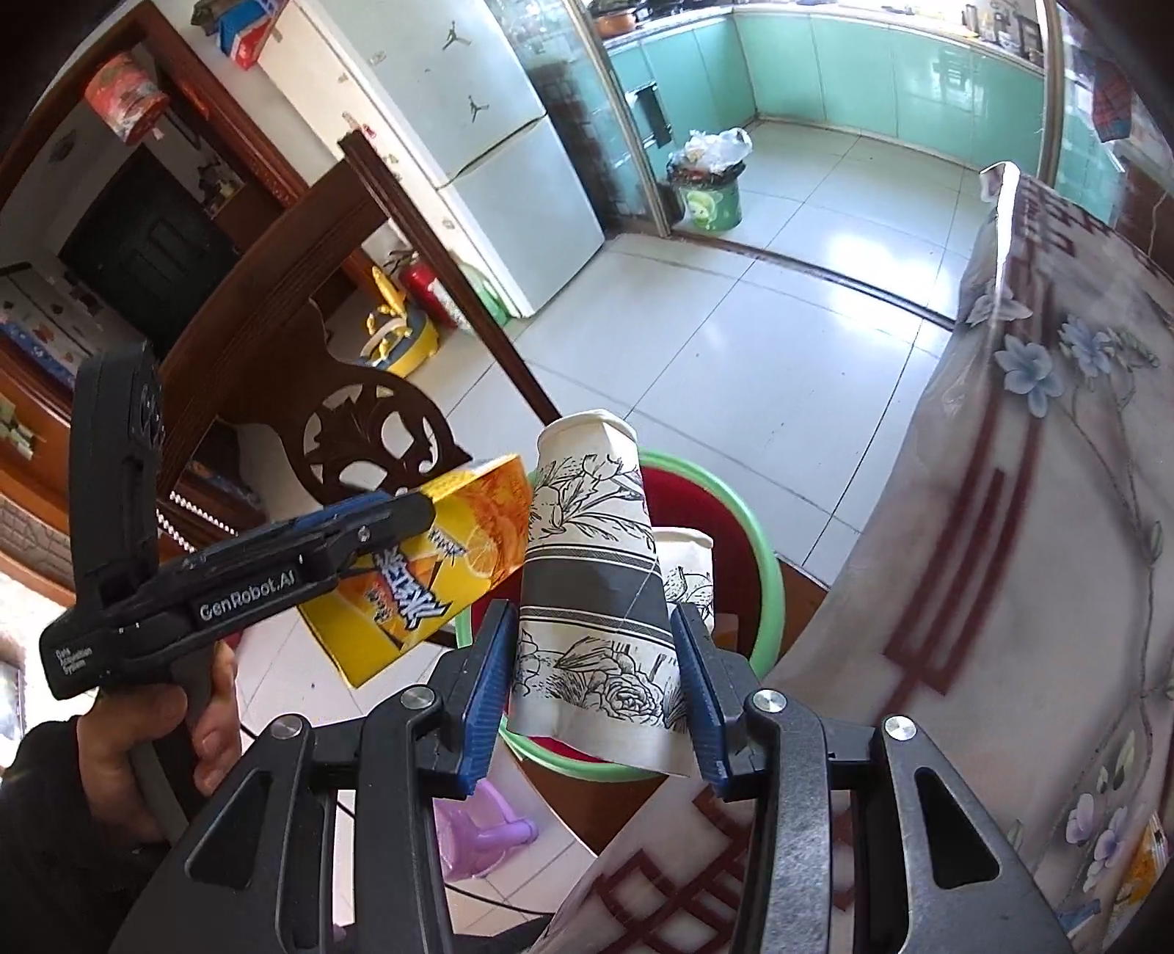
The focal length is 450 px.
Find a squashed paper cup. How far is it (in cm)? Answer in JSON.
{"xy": [593, 573], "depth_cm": 10.5}
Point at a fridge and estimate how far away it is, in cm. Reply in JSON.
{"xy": [500, 147], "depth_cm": 106.3}
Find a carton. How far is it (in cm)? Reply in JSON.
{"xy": [417, 580], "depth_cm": 18.8}
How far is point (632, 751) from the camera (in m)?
0.085
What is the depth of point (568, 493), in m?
0.122
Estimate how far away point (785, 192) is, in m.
1.425
